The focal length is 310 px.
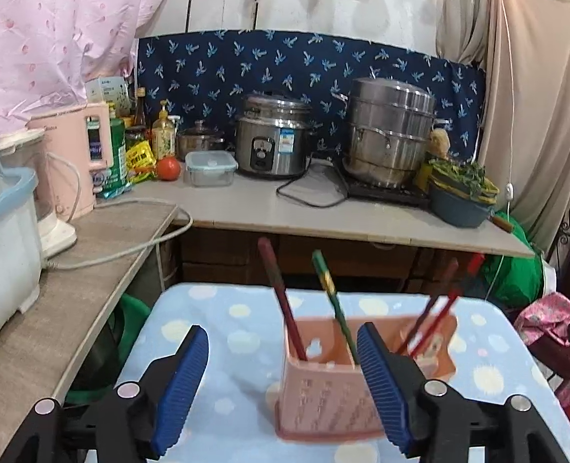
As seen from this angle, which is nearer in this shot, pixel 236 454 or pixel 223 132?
pixel 236 454

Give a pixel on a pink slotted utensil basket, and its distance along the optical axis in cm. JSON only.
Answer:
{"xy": [330, 399], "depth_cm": 25.0}

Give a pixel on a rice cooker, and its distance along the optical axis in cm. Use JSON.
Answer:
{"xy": [275, 143], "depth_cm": 90.7}

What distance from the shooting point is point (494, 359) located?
0.401m

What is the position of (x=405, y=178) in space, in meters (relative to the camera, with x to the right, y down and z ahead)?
(0.378, -0.170, 0.909)

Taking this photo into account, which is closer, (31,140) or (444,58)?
(31,140)

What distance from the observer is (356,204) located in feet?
2.877

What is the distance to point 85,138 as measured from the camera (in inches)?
21.68

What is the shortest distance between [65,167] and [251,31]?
84.9 cm

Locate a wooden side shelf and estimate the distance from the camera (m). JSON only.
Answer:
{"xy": [45, 349], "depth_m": 0.271}

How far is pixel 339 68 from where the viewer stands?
105.1 centimetres

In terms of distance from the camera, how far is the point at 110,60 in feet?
2.819

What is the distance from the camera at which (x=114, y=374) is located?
56.8cm

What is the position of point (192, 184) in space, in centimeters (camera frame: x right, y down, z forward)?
(-27.5, -14.2, 88.4)

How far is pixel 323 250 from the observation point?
2.721 feet

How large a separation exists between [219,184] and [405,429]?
86.9cm

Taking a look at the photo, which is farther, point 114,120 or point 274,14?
point 274,14

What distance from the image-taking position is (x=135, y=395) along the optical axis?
0.067m

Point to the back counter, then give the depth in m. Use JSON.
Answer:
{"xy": [330, 213], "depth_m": 0.789}

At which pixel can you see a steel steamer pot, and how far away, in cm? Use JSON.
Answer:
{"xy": [390, 138], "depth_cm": 81.9}

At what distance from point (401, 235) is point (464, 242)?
0.204 m

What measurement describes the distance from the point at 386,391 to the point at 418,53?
1313 millimetres

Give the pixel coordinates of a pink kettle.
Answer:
(72, 163)
